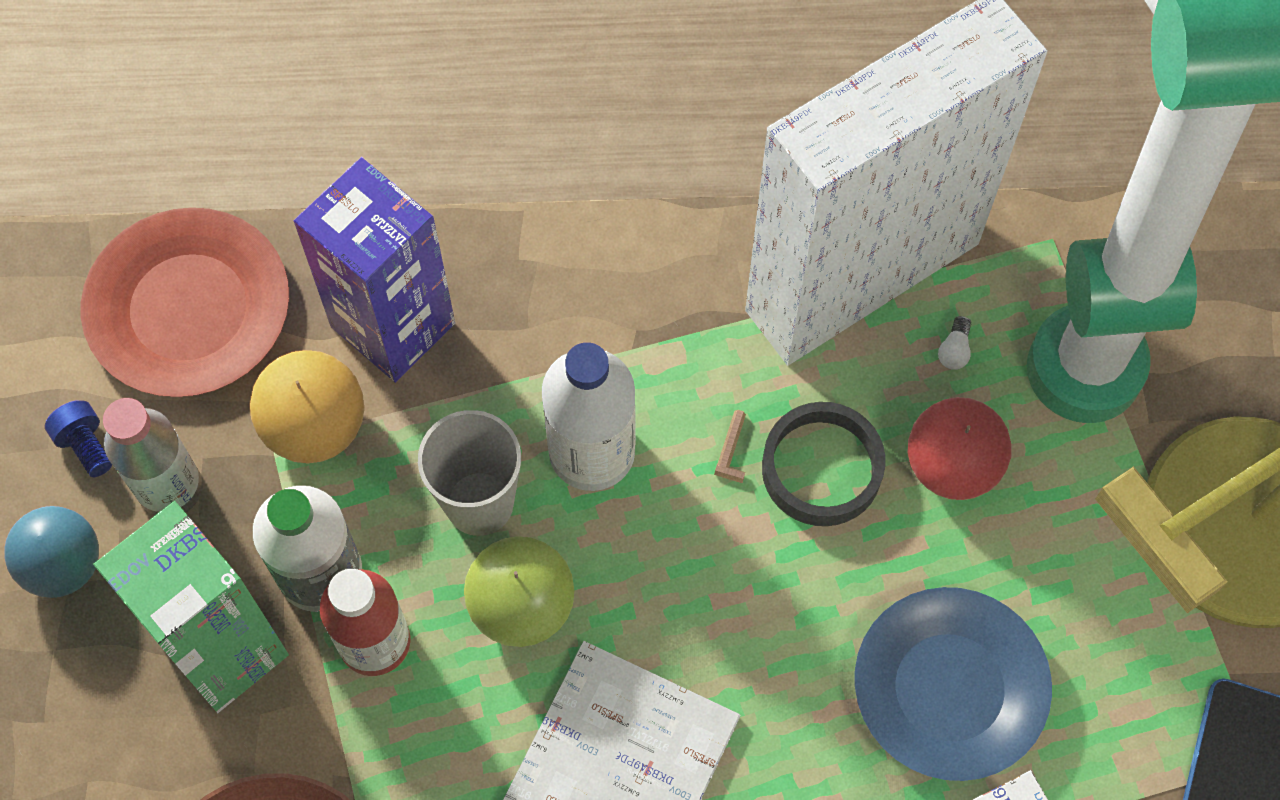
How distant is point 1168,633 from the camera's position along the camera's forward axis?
148.4 centimetres

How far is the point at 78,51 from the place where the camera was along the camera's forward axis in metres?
2.416

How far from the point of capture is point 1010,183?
235.2 centimetres

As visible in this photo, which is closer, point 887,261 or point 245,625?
point 245,625

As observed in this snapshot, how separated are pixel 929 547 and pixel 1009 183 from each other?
3.094 ft

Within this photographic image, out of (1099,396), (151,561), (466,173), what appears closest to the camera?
(151,561)

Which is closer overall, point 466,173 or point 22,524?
point 22,524

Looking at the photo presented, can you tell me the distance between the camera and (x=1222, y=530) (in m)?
1.495

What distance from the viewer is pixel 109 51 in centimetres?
241.6

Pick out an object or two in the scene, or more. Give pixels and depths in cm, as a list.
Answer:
- bottle [365, 622]: 137.5 cm
- box [377, 268]: 139.0 cm

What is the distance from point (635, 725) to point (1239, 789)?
0.432 metres

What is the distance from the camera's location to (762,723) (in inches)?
57.45

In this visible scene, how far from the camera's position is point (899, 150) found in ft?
4.327

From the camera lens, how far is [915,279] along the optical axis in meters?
1.577

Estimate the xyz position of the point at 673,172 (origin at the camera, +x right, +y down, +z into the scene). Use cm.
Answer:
(3.9, -26.6, 235.7)

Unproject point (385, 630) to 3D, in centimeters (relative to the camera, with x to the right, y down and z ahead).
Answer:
(-17.6, 15.9, 139.0)

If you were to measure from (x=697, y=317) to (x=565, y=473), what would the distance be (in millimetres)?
173

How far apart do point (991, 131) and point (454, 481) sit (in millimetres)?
472
